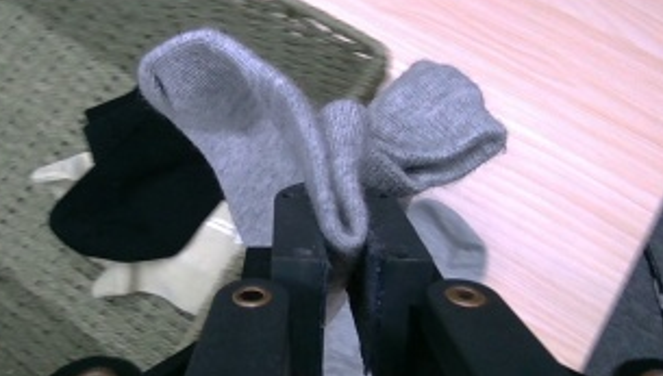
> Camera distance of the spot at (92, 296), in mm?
It's 304 millimetres away.
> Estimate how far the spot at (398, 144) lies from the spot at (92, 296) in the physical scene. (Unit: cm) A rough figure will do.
Around 28 centimetres.
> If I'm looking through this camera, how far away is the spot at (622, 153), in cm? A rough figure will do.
About 34 centimetres.
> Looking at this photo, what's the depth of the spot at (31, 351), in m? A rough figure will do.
About 0.29 metres.
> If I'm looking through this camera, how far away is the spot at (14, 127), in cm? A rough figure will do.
Around 34 centimetres.
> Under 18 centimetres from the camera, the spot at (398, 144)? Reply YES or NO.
YES
